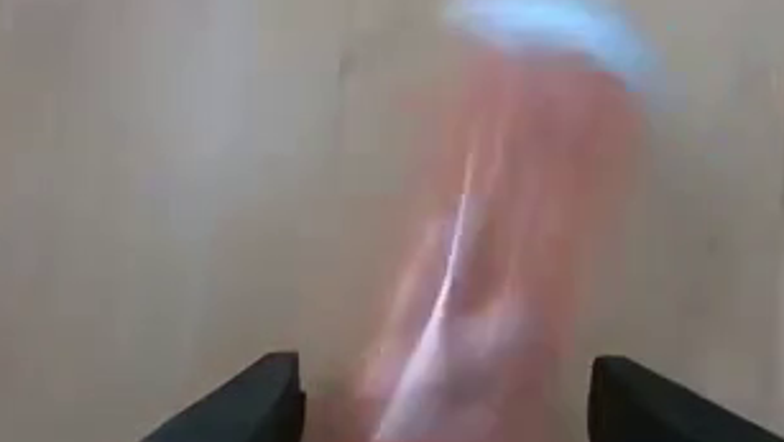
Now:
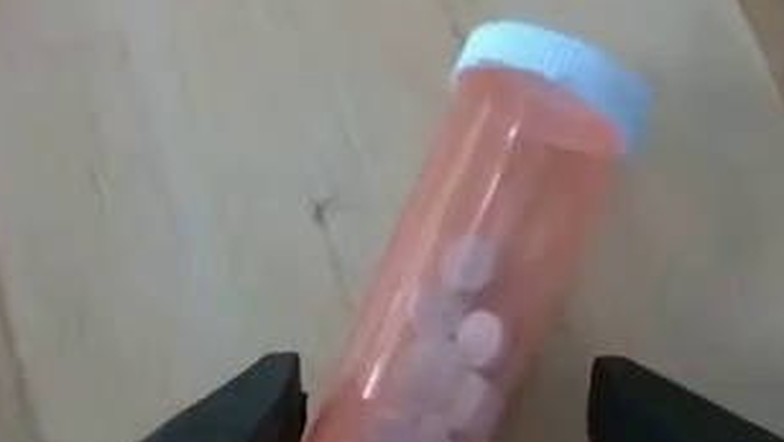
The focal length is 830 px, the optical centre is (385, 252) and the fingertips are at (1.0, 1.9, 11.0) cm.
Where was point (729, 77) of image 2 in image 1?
[751, 143]
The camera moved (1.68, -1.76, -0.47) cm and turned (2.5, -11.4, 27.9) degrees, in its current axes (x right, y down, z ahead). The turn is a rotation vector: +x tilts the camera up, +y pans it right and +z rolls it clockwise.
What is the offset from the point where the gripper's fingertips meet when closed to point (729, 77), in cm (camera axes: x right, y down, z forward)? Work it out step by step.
Match in image 1: (751, 143)
Lens distortion: small
Corrected for the turn = (751, 143) rotated by (-2.5, 11.4, -27.9) degrees = (859, -47)
Parallax in x = 859 - 729 = 130 px
Pixels from centre = 859 - 385 = 474 px
Depth = (focal length * move right - pixels from centre * move ahead) / parallax = (830 * 1.68 - 474 * (-0.47)) / 130 = (1394.4 - (-222.78)) / 130 = 1617.18 / 130 = 12.4 cm
Right of the camera = (x - centre x) * depth / focal length = (729 - 385) * 12.4 / 830 = 5.1 cm
Down from the camera = (y - centre y) * depth / focal length = (77 - 252) * 12.4 / 830 = -2.6 cm
Offset = (right, down, depth) - fingertips = (5.1, -2.6, 12.4) - (1.0, 1.9, 11.0) = (4.1, -4.5, 1.4) cm
Between the fingers? no
